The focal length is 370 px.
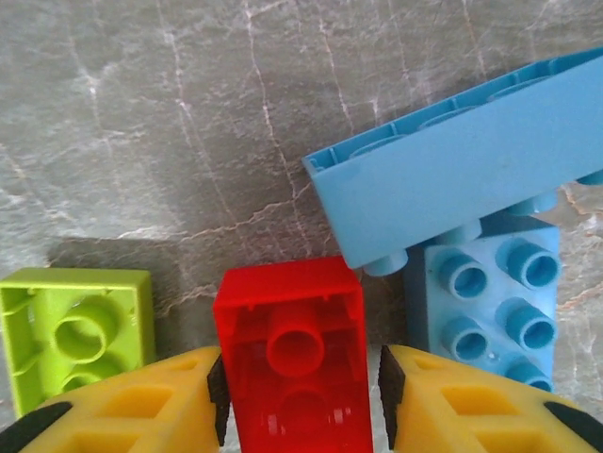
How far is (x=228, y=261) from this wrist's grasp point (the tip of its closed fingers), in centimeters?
3.3

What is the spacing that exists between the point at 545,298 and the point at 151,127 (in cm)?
10.2

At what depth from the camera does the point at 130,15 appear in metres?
0.082

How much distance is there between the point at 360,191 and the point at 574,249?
8.1 cm

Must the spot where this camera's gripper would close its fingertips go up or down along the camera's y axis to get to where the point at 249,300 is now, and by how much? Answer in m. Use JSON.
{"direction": "up", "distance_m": 0.019}

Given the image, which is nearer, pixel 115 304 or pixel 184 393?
pixel 184 393

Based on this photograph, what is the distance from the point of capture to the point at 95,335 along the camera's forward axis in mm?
94

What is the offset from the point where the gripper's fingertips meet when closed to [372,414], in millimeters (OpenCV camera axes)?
(21, 26, 23)

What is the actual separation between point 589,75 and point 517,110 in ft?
0.043

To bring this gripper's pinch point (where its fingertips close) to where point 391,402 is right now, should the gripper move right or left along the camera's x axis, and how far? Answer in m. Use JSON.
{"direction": "right", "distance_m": 0.020}

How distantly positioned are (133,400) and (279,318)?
32 mm

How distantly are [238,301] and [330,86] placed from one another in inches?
2.16

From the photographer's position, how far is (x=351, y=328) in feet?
0.270

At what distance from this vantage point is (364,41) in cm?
8.7

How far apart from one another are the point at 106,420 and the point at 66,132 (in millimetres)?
66

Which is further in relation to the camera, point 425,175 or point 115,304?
point 115,304

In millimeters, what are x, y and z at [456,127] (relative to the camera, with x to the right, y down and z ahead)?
(26, -16, 62)

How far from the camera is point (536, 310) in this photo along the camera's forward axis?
8.3cm

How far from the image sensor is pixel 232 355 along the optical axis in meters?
0.082

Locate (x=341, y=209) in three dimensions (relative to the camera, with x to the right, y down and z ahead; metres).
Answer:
(0.006, -0.002, 0.065)

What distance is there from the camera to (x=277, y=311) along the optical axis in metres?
0.084

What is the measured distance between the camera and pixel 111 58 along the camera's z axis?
0.084 m

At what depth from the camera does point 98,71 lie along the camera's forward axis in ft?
0.278

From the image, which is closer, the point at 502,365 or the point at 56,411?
the point at 56,411

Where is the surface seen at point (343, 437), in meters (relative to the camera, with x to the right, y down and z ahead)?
(0.009, 0.051, 0.087)
